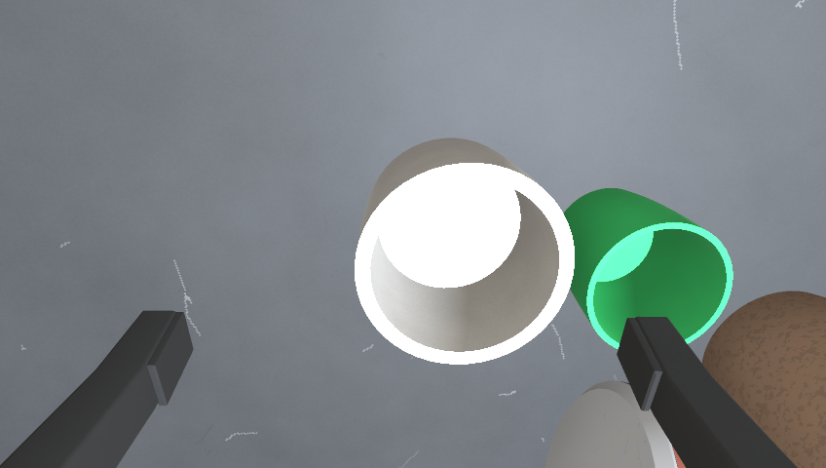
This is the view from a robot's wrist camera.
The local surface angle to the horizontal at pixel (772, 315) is 79°.
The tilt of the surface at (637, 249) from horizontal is 0°.
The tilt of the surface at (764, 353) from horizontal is 82°.
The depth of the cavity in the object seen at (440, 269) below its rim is 40 millimetres.
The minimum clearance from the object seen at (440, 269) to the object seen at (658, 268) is 6 millimetres.
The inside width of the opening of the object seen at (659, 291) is 42 millimetres.
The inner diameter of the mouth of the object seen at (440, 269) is 56 millimetres.
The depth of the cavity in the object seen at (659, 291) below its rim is 43 millimetres.
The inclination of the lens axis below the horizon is 68°.
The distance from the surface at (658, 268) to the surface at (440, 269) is 81 millimetres.
